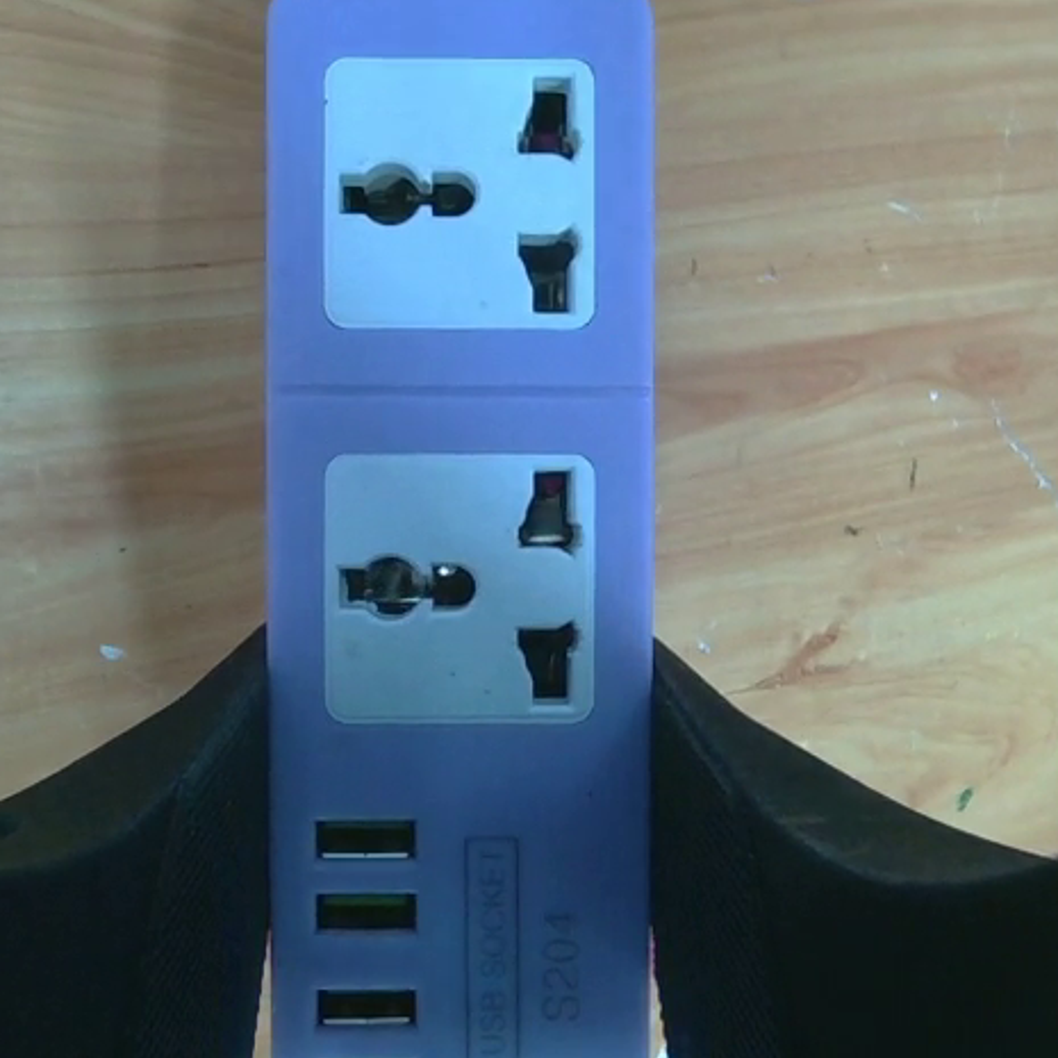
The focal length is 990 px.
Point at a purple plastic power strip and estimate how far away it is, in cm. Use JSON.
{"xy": [506, 802], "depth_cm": 12.0}
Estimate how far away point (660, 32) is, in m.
0.17
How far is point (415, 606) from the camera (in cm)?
12.0
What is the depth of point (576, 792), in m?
0.12
